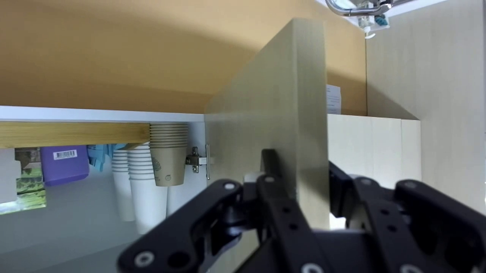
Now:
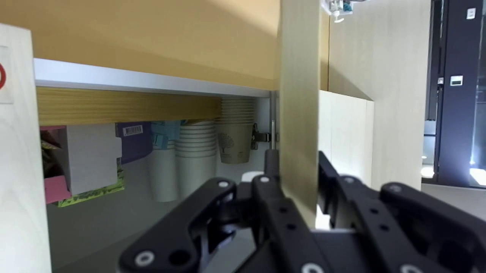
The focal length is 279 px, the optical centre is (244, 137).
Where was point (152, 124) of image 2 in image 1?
[88, 148]
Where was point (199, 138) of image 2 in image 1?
[146, 162]
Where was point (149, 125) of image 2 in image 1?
[85, 149]
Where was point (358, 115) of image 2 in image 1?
[387, 136]
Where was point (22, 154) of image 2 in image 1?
out of view
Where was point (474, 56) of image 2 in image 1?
out of view
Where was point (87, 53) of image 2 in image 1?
[61, 89]
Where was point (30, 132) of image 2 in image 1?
out of view
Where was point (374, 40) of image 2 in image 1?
[416, 53]
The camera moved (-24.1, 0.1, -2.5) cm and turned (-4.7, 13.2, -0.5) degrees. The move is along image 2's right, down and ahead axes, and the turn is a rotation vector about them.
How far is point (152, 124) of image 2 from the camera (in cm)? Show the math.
In image 1: (88, 148)
Lens distortion: small
Without the rotation = (88, 148) rotated by (4.7, -13.2, 0.5) degrees = (-11, 123)
Disparity in x = -11 - 152 = -163 px
Pixels from centre = -11 - 244 = -255 px
Depth = (focal length · move right - pixels from centre · move ahead) / disparity = (279 · (-24.1) - (-255) · (-2.5)) / (-163) = (-6723.9 - 637.5) / (-163) = -7361.4 / (-163) = 45.2 cm
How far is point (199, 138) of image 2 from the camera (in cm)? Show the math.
In image 1: (146, 162)
Lens distortion: small
Without the rotation = (146, 162) rotated by (4.7, -13.2, 0.5) degrees = (66, 139)
Disparity in x = 66 - 199 = -133 px
Pixels from centre = 66 - 244 = -178 px
Depth = (focal length · move right - pixels from centre · move ahead) / disparity = (279 · (-24.1) - (-178) · (-2.5)) / (-133) = (-6723.9 - 445) / (-133) = -7168.9 / (-133) = 53.9 cm
